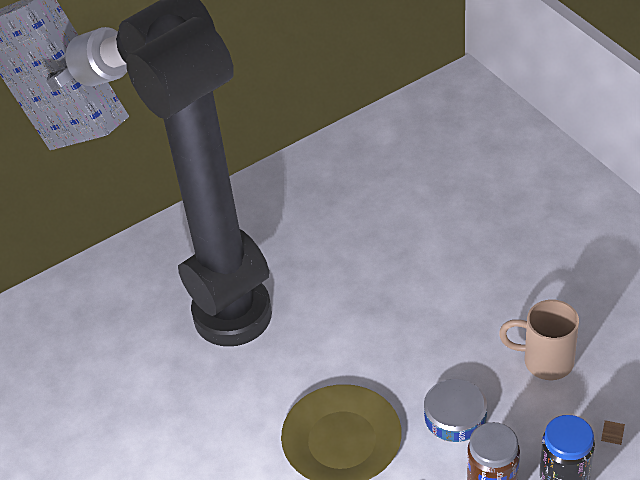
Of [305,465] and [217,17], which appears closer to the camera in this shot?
[305,465]

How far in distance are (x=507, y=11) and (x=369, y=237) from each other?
1.454 feet

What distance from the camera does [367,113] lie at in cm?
219.6

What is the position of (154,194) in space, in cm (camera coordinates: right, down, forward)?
(-37.9, -10.4, 297.4)

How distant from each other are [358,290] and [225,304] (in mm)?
225

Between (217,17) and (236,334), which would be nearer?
(236,334)

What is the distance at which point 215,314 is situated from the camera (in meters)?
1.82

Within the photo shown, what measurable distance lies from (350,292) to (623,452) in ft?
1.52

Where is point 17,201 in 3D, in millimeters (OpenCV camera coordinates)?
(-698, -89, 2993)

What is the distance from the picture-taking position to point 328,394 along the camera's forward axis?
5.902 feet

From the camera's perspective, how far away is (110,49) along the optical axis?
1.79m

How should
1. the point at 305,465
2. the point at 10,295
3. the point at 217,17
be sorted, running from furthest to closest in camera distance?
the point at 217,17
the point at 10,295
the point at 305,465

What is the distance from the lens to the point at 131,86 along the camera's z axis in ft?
10.61

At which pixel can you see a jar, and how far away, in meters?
(493, 453), 1.608 meters

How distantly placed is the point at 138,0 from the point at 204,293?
1830 millimetres

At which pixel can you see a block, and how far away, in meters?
[613,432], 1.723 meters

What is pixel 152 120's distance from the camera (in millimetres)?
3143

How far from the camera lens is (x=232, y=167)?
301.3 centimetres

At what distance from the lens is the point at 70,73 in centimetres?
184.0
